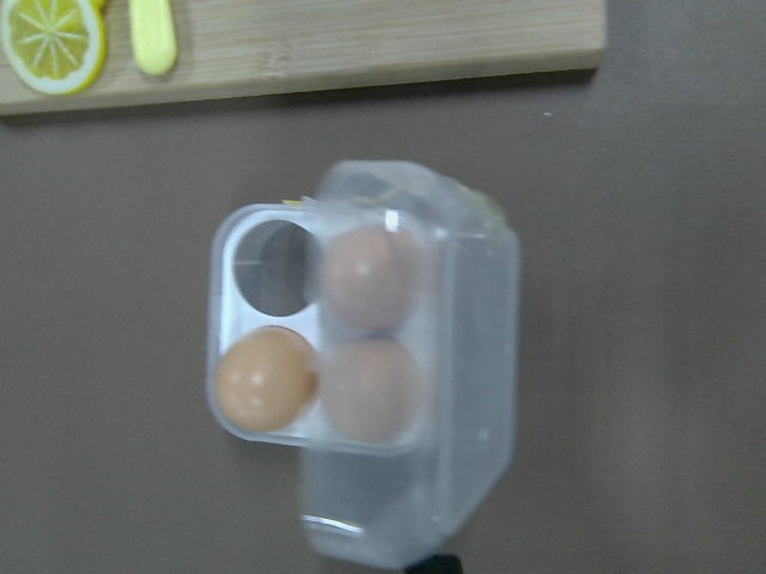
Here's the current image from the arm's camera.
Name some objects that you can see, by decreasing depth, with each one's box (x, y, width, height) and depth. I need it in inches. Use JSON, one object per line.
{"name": "lemon slice", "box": [0, 0, 107, 94], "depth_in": 10.8}
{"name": "yellow-green knife handle", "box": [129, 0, 48, 75], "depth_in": 10.3}
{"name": "wooden cutting board", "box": [0, 0, 606, 115], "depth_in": 10.3}
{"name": "clear plastic egg container", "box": [207, 161, 312, 407], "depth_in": 8.8}
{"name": "brown egg", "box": [215, 326, 101, 106], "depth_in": 8.5}
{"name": "brown egg", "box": [320, 338, 102, 106], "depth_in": 7.5}

